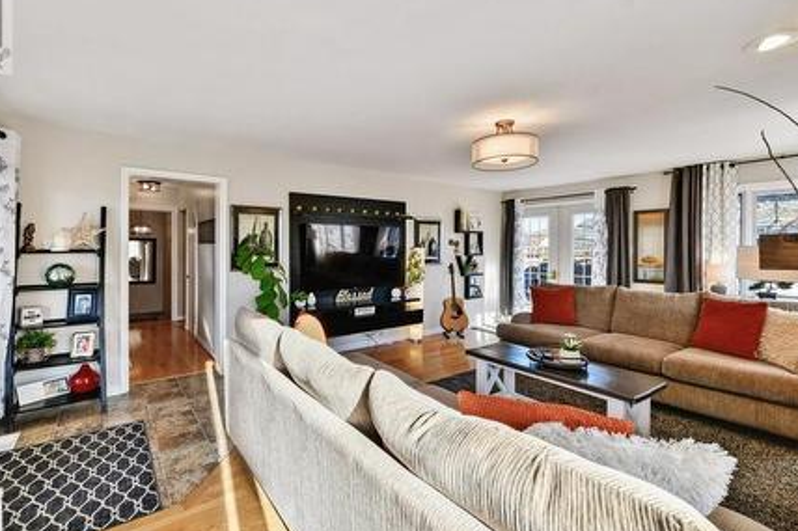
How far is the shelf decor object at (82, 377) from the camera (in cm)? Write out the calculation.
Edges: (83, 362), (83, 396)
True size ≈ 25.8 cm
Size in the image = 396 - 362 = 34 px
Focal length ≈ 400 px
Depth = focal length * true size / size in the image = 400 * 25.8 / 34 = 303.5 cm
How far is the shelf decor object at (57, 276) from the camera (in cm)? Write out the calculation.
Edges: (44, 275), (75, 275)
True size ≈ 24.0 cm
Size in the image = 75 - 44 = 31 px
Depth = focal length * true size / size in the image = 400 * 24.0 / 31 = 309.7 cm
